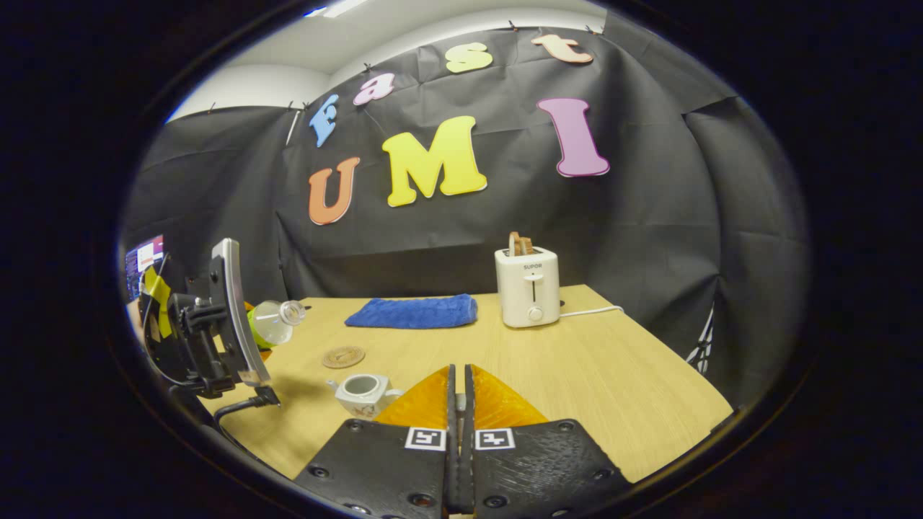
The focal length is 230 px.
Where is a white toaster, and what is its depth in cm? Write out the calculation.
Location: (527, 272)
Endpoints: (498, 289), (559, 284)
Size in pixels = √((559 − 498)² + (289 − 284)²) = 61 px
Real size ≈ 12.7 cm
Distance = focal length × real size ÷ size in pixels = 230 × 12.7 ÷ 61 = 47.9 cm
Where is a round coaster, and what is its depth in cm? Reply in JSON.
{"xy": [344, 355], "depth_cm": 38.3}
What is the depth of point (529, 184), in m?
0.603
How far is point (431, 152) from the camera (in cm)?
69.2
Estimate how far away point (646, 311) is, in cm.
53.4
